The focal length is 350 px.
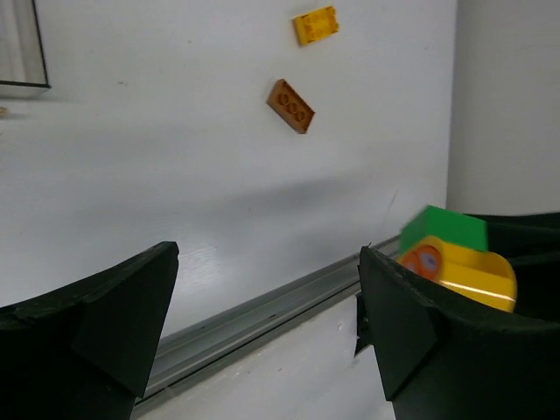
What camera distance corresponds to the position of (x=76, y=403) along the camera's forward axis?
7.9cm

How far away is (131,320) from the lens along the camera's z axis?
0.105 m

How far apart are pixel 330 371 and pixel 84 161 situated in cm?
46.1

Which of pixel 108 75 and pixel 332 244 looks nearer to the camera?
pixel 108 75

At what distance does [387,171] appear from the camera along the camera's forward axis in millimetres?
581

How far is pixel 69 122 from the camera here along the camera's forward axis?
0.854 feet

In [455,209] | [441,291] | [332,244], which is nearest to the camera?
[441,291]

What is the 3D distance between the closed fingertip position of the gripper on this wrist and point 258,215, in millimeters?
253

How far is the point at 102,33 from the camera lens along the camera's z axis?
0.268 m

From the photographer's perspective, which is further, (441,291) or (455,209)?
(455,209)

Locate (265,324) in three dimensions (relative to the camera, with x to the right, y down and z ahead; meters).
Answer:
(-0.019, 0.143, 0.444)

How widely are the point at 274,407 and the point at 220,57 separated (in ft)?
1.435

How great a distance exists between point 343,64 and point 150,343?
17.65 inches

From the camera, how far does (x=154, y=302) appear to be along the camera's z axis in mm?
123

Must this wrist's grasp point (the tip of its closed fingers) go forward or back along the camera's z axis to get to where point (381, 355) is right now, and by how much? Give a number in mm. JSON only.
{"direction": "back", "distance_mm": 35}

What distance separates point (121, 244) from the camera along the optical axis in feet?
0.980

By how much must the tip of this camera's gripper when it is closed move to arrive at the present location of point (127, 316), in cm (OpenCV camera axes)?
(-3.9, 1.4, -4.8)

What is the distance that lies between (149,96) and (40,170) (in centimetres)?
10.5

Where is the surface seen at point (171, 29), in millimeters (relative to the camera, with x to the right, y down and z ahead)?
(-97, -164, 304)

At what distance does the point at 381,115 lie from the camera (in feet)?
1.800

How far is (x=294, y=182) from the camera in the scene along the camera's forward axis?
1.424ft

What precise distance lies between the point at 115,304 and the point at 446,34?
778 millimetres

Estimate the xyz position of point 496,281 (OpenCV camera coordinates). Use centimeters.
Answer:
(9.2, 2.9, 14.5)

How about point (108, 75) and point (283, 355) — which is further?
point (283, 355)

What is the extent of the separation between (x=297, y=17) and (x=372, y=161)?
248 mm

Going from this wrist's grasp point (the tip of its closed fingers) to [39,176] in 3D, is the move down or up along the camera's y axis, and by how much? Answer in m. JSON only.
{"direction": "up", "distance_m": 0.044}

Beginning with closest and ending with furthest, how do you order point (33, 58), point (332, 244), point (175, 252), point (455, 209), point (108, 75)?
point (175, 252) < point (33, 58) < point (108, 75) < point (332, 244) < point (455, 209)
